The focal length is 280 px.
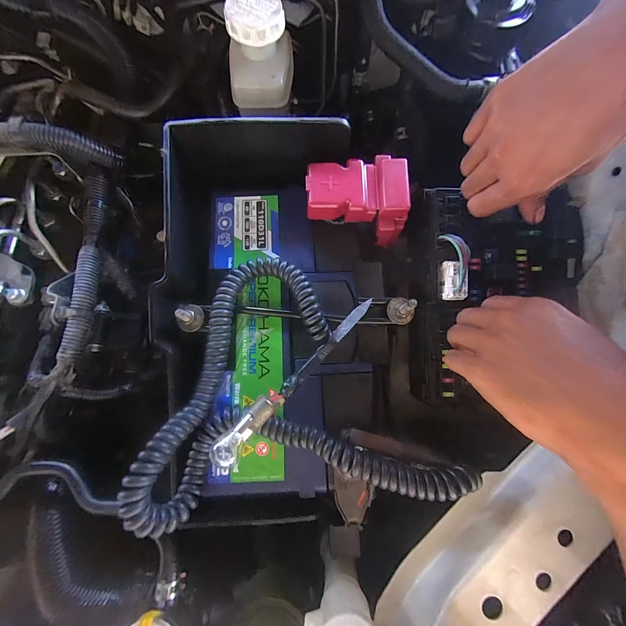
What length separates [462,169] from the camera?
0.27m

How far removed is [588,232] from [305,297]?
31.4cm

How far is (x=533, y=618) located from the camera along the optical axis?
19.8 cm

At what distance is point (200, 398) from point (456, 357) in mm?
210

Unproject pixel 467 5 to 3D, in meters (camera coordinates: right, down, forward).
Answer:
(0.157, -0.312, 0.286)

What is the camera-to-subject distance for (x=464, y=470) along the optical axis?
0.21 metres

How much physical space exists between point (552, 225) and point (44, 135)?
0.53 meters

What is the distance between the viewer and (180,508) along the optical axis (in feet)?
0.71

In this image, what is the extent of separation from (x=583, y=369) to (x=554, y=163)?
143 millimetres

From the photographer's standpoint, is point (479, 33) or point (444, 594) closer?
point (444, 594)

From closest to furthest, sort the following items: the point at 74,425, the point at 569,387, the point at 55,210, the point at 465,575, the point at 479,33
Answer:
the point at 569,387
the point at 465,575
the point at 479,33
the point at 55,210
the point at 74,425

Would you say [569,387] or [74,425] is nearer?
[569,387]

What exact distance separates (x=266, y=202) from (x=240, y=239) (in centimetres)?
4.9

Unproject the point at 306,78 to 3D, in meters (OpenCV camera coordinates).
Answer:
(-0.008, -0.323, 0.389)

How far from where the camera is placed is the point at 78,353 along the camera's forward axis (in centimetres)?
26.6

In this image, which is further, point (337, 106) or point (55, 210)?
point (337, 106)

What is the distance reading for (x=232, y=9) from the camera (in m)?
0.27

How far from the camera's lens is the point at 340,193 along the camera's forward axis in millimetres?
265

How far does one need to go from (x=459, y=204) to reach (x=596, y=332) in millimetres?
167

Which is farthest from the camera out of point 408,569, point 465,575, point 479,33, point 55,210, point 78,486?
point 55,210

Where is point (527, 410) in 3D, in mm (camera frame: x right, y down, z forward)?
(124, 57, 163)

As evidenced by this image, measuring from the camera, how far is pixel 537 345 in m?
0.17

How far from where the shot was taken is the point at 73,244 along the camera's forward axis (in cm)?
33.4
